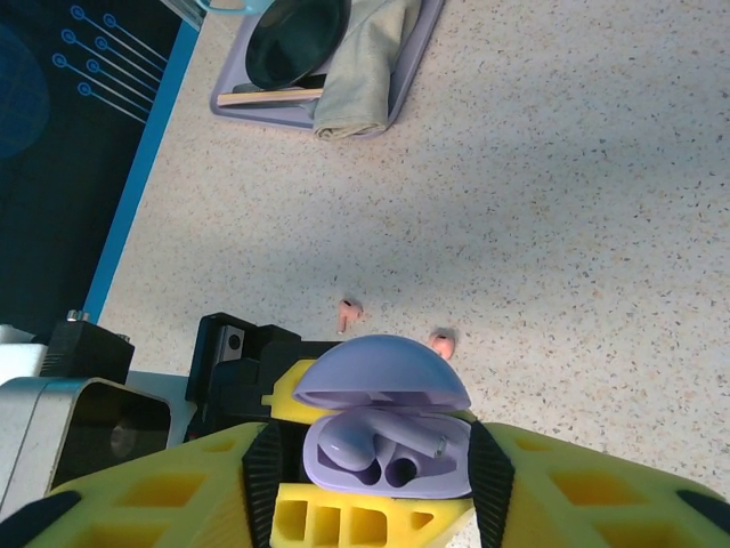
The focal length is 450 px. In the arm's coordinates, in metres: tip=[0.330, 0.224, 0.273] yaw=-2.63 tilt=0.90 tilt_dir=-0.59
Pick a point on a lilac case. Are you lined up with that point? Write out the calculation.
Lilac case: at (391, 373)
Where the gripper would land if lowered vertically: (425, 439)
Offset right in the picture ≈ -0.002 m
Offset up in the picture ≈ 0.015 m
Picture right, in the arm's axes = (cos(yaw), sin(yaw)) = (cos(-2.63), sin(-2.63)) = (-0.872, -0.490)
Picture up, in the arm's axes = (-sin(yaw), cos(yaw)) = (0.490, -0.872)
Move = offset right · picture right + offset up · picture up = -0.002 · (-0.872, -0.490) + 0.015 · (0.490, -0.872) = (0.009, -0.012) m
Goal = tip + move = (0.330, 0.224) + (0.009, -0.012) = (0.339, 0.212) m
Distance to move = √(0.009² + (-0.012)²) = 0.015 m
Lined up (within 0.02 m)? 0.015 < 0.02, so yes
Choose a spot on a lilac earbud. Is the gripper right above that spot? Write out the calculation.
Lilac earbud: at (348, 434)
Where the gripper would land if lowered vertically: (425, 439)
Offset right in the picture ≈ -0.020 m
Offset up in the picture ≈ 0.001 m
Picture right, in the arm's axes = (cos(yaw), sin(yaw)) = (cos(-2.63), sin(-2.63)) = (-0.872, -0.490)
Picture up, in the arm's axes = (-sin(yaw), cos(yaw)) = (0.490, -0.872)
Move = offset right · picture right + offset up · picture up = -0.020 · (-0.872, -0.490) + 0.001 · (0.490, -0.872) = (0.018, 0.009) m
Goal = tip + move = (0.330, 0.224) + (0.018, 0.009) = (0.348, 0.233) m
Distance to move = √(0.018² + 0.009²) = 0.02012 m
Lined up (within 0.02 m)? 0.02012 ≥ 0.02, so no
